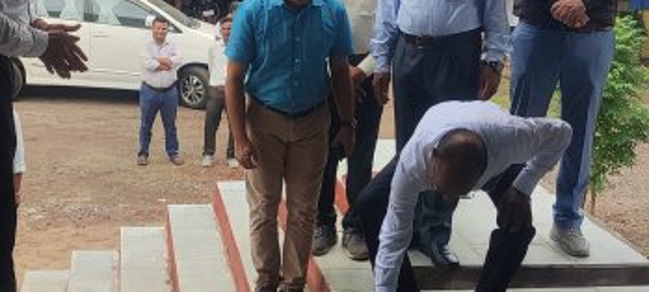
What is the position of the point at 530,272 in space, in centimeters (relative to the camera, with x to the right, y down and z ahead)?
(99, 61, 450)

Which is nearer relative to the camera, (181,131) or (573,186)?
(573,186)

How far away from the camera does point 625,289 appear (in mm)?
4136

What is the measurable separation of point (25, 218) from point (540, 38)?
4794mm

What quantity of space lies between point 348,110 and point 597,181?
376cm

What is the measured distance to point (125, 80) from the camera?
12.1 m

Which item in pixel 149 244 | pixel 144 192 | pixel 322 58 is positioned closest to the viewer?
pixel 322 58

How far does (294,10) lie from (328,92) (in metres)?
0.39

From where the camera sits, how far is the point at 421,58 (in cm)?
418

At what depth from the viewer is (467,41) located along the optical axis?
417cm

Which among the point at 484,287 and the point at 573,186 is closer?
the point at 484,287

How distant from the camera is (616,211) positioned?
8.61 metres

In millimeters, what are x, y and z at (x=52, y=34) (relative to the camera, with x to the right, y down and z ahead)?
(-873, -360, 3068)

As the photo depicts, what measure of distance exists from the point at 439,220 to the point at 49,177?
5212 mm

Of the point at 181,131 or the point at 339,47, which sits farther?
the point at 181,131

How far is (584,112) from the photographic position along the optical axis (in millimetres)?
4406

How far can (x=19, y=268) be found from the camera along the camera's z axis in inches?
258

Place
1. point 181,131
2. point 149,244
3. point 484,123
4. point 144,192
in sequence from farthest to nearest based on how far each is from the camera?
point 181,131 → point 144,192 → point 149,244 → point 484,123

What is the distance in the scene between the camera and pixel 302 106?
401 centimetres

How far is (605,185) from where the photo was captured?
754 centimetres

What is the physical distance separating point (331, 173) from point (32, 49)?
205 cm

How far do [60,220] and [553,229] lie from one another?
4.26 m

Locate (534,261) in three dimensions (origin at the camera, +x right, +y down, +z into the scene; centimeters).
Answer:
(102, 56, 454)
